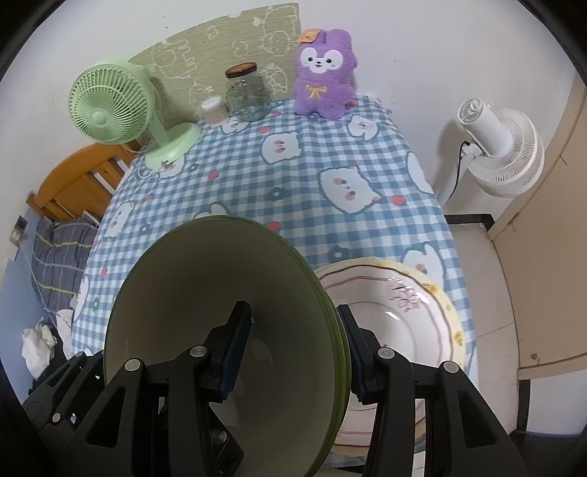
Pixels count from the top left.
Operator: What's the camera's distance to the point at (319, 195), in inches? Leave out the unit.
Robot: 13.1
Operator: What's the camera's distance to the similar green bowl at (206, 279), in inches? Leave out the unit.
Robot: 4.5
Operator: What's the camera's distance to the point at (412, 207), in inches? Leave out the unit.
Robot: 11.8
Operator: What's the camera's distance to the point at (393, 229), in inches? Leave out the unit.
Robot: 11.4
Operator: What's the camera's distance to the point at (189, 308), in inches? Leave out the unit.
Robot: 4.7
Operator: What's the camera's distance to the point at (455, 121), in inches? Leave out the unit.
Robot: 19.5
